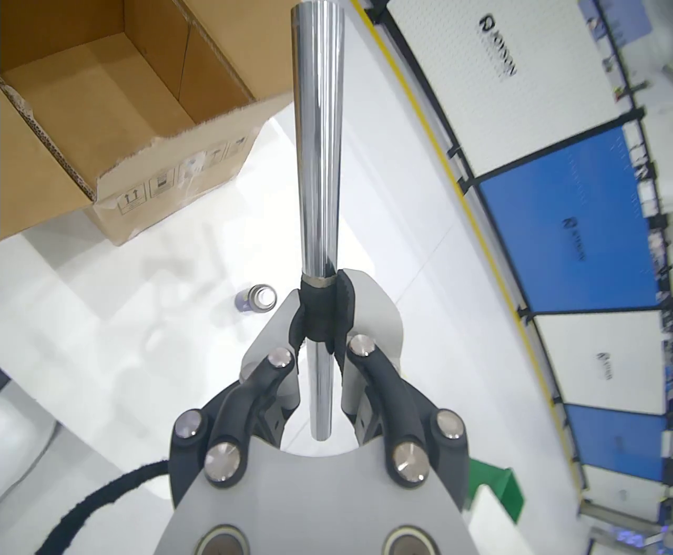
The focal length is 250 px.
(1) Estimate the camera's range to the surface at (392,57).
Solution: 186.4 cm
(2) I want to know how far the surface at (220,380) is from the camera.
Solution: 42.3 cm
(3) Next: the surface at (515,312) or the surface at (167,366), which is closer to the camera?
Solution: The surface at (167,366)
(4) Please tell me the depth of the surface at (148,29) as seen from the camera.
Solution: 36.6 cm
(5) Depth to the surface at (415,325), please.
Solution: 165.3 cm
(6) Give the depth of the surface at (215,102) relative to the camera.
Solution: 39.2 cm
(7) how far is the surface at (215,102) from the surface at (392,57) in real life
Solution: 222.3 cm
